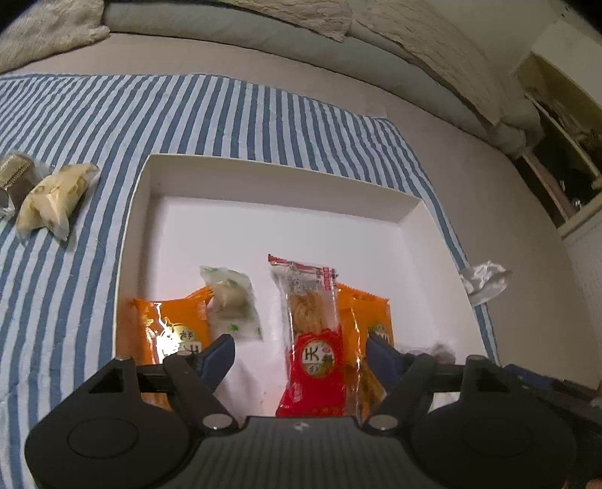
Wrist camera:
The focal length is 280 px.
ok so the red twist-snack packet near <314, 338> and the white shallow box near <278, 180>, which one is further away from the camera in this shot white shallow box
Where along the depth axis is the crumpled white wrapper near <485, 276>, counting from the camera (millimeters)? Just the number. 310
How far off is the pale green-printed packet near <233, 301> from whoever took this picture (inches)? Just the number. 8.0
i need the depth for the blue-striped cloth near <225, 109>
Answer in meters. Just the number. 0.358
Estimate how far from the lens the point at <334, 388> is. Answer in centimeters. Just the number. 19.1
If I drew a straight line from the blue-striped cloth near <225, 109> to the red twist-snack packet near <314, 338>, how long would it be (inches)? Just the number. 13.9
